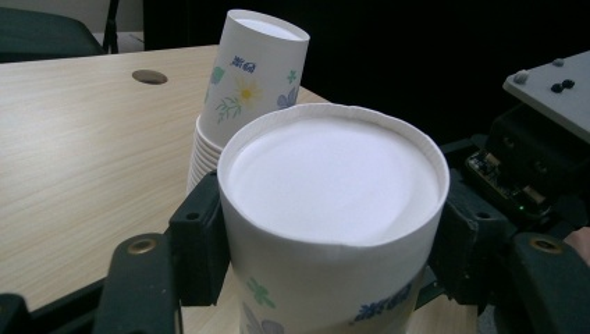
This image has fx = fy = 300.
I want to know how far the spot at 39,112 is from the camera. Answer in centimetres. About 32.6 centimetres
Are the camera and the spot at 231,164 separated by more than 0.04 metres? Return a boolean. True
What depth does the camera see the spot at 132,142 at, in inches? About 13.2 inches
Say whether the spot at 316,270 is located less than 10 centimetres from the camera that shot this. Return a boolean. True
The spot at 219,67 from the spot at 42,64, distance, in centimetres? About 36.2 centimetres
